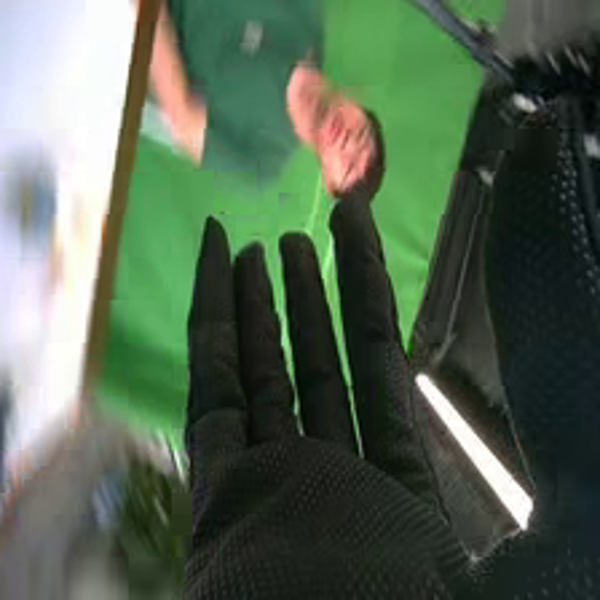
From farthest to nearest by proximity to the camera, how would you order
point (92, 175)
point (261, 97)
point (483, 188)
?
point (483, 188) → point (261, 97) → point (92, 175)

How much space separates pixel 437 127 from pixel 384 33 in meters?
0.348

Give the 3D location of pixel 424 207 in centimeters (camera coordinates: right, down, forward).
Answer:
(56.4, -23.6, 140.0)

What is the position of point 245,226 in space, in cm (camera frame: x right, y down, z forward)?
(-24.5, -17.1, 128.5)

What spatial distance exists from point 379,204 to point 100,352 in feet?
3.801

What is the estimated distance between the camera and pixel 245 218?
128.2 centimetres

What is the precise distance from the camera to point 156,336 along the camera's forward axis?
4.280 feet

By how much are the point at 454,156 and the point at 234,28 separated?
1059 millimetres

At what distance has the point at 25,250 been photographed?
0.781ft

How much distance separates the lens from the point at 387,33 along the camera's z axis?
1.241 meters

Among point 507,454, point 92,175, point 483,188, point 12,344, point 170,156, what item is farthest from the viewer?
point 483,188

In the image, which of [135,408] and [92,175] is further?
[135,408]

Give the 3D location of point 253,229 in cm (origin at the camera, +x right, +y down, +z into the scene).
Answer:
(-21.2, -16.6, 129.2)

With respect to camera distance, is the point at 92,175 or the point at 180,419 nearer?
the point at 92,175

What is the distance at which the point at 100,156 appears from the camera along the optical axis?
0.315 metres

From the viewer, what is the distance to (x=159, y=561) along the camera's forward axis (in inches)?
99.90

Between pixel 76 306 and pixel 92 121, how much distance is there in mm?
117

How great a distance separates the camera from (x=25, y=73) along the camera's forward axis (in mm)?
206

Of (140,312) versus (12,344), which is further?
(140,312)

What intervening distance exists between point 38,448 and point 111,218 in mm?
159

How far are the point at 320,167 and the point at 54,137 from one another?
1.127 meters

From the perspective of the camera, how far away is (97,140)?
305 mm

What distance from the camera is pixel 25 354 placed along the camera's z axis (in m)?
0.264
